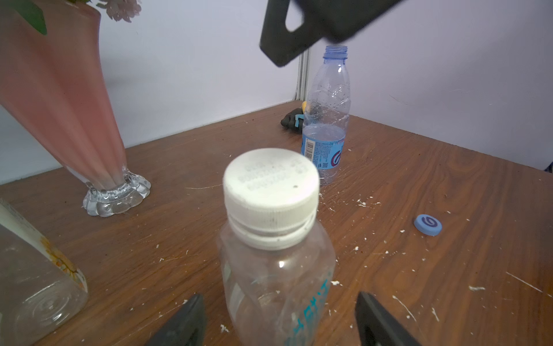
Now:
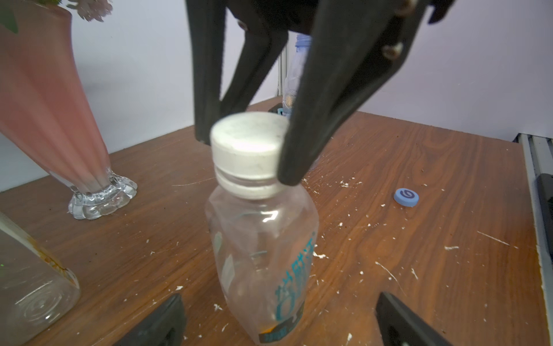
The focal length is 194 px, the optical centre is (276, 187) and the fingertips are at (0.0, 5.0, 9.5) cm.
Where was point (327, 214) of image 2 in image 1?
[342, 235]
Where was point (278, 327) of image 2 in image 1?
out of view
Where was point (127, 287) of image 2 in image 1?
[134, 295]
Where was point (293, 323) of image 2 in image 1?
out of view
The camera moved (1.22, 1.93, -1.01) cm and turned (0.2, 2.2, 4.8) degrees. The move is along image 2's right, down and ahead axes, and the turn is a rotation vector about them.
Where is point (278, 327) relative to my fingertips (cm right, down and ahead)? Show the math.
Match in image 1: out of view, so can't triangulate
Estimated depth ≈ 14.3 cm
Right of the camera ≈ 0.1 cm
Down from the camera ≈ 9.6 cm
From the fingertips = (right, down, depth) − fingertips = (0.1, 9.6, 14.3) − (0.0, 5.0, 9.5) = (0.1, 4.6, 4.8) cm
Is that point where the fingertips would close? no
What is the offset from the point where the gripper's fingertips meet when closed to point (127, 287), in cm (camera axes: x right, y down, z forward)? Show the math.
Match in image 1: (134, 295)
Lens distortion: small
With the camera's turn undone = (134, 295) rotated by (-0.2, -2.2, -4.8) degrees = (132, 311)
Shift in y = 311 − 287 = 24 px
Pixels from centre = 311 − 187 = 124 px
Depth = (focal length × move down − pixels from centre × move ahead) / shift = (194 × 1.93 − 124 × (-1.01)) / 24 = (374.42 − (-125.24)) / 24 = 499.66 / 24 = 20.8 cm
Right of the camera ≈ -16.1 cm
Down from the camera ≈ 9.9 cm
From the fingertips = (right, down, depth) − fingertips = (-16.1, 9.9, 20.8) − (0.0, 5.0, 9.5) = (-16.1, 4.9, 11.3) cm
Is that point where the fingertips would close? no
